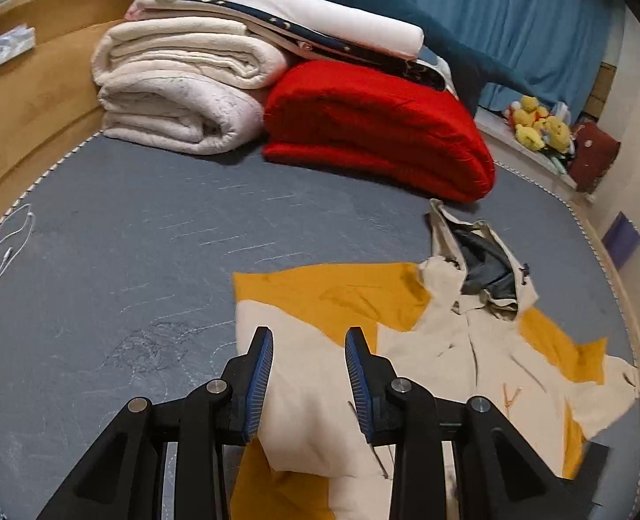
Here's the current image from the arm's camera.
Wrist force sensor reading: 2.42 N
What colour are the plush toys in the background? The plush toys are mostly yellow.
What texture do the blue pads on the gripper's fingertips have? Fine parallel ridges
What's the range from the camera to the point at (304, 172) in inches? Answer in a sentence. From where the picture was taken, the point at (304, 172) is about 24.0 inches away.
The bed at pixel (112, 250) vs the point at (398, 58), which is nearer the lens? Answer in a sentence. Between the bed at pixel (112, 250) and the point at (398, 58), the one closer to the camera is the bed at pixel (112, 250).
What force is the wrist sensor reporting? 2.42 N
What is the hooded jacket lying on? A flat grey surface
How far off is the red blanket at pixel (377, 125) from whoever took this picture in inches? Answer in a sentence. The z-distance from the camera to the red blanket at pixel (377, 125) is 19.9 inches.
